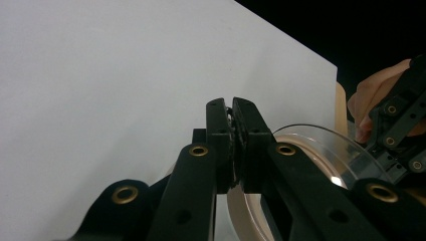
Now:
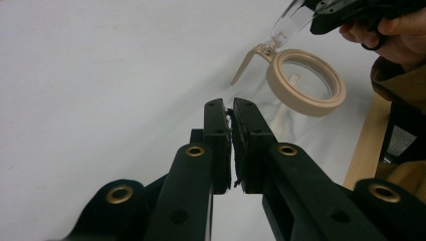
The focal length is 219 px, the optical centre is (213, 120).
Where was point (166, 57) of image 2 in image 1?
[36, 134]
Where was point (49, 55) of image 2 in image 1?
out of view
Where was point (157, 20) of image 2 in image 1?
[14, 52]
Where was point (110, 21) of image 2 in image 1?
out of view
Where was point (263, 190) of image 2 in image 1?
on the gripper
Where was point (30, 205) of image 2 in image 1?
out of view
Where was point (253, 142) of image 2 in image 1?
on the gripper
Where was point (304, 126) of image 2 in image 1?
hidden
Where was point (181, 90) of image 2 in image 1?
[71, 205]
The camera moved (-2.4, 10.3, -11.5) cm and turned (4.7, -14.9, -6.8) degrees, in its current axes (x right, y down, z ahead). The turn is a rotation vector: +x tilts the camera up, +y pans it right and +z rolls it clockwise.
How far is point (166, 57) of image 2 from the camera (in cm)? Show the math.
Same point in image 1: (36, 134)
Lens distortion: small
Corrected for the turn = (36, 134) rotated by (-4.7, 14.9, 6.8) degrees = (113, 134)
Shift in y = 134 - 57 = 77 px
Pixels from centre = 134 - 120 = 14 px
Depth = (focal length × move down - pixels from centre × move ahead) / shift = (219 × 10.3 - 14 × (-11.5)) / 77 = (2255.7 - (-161)) / 77 = 2416.7 / 77 = 31.4 cm
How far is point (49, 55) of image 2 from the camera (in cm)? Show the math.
Same point in image 1: out of view, so can't triangulate
Estimated depth ≈ 26.2 cm
